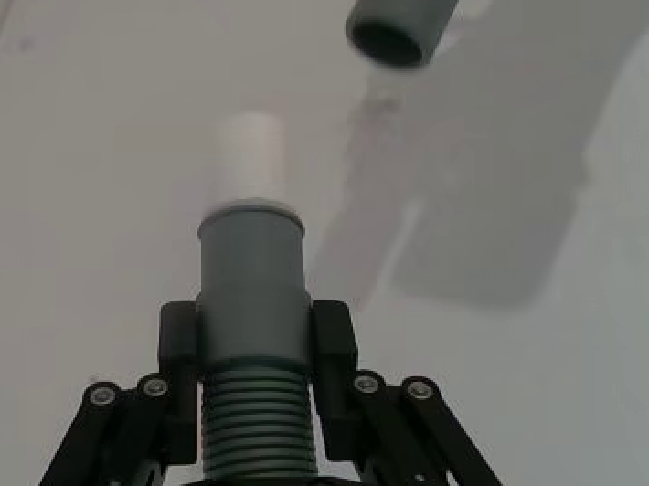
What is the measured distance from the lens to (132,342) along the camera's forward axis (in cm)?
32.0

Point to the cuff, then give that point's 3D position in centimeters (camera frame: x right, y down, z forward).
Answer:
(253, 269), at (-1.7, 0.6, 16.5)

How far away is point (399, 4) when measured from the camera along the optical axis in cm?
20.6

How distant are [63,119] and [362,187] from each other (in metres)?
0.206

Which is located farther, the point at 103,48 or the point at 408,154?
the point at 103,48

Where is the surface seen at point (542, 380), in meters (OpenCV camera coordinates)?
(0.076, 0.049, 0.267)

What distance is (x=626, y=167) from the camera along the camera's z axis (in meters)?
0.300

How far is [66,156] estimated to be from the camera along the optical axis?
0.406 meters

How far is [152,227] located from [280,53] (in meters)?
0.128

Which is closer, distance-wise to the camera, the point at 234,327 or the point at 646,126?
the point at 234,327

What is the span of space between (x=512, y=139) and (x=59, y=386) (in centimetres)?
23.0

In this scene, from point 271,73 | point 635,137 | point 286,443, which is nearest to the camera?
point 286,443

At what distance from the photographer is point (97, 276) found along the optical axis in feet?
1.139

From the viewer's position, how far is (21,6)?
520 millimetres

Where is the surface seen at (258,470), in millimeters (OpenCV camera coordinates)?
(-14, 47, 147)

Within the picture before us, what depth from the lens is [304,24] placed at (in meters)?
0.417

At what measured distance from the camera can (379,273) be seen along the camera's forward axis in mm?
308

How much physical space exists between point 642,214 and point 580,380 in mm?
71
